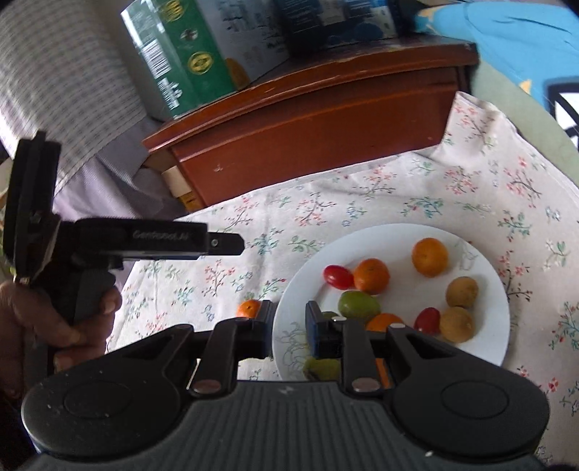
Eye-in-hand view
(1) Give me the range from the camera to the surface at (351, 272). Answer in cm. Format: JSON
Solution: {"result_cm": 24.3}
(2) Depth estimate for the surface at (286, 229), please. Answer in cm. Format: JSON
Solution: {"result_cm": 34.8}
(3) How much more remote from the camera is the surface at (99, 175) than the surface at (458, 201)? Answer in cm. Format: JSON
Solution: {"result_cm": 22.1}
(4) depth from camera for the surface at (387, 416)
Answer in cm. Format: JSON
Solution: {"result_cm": 4.5}
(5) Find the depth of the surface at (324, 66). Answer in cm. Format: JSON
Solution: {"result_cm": 26.2}
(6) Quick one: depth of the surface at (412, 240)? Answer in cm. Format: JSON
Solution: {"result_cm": 24.9}
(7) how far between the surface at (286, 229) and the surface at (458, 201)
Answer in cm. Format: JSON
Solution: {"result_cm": 22.0}
